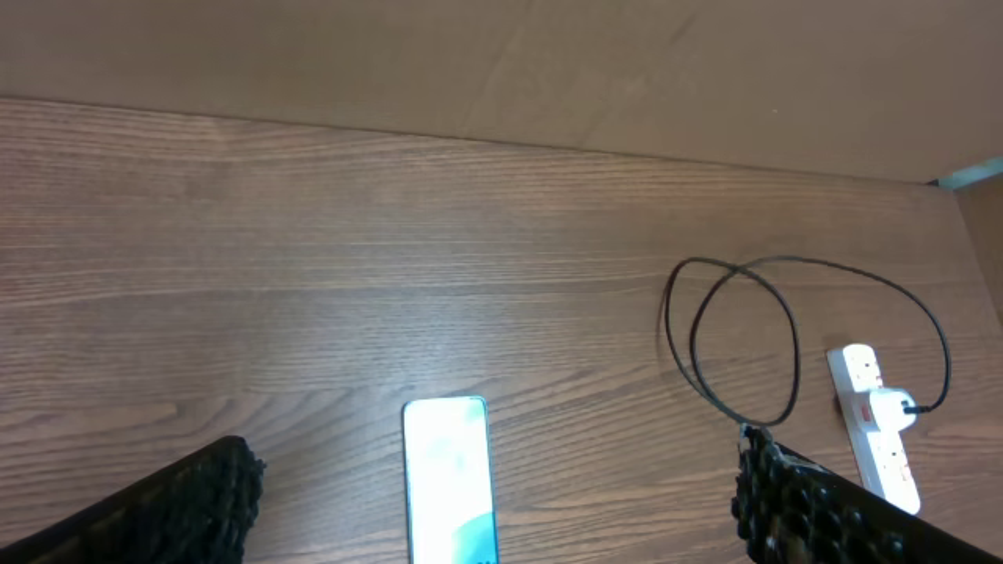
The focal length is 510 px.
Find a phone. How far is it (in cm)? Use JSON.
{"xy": [447, 444], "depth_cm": 45.3}
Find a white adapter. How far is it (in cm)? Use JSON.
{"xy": [875, 404], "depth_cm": 59.5}
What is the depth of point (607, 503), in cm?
49.9
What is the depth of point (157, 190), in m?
0.43
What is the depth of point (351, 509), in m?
0.42
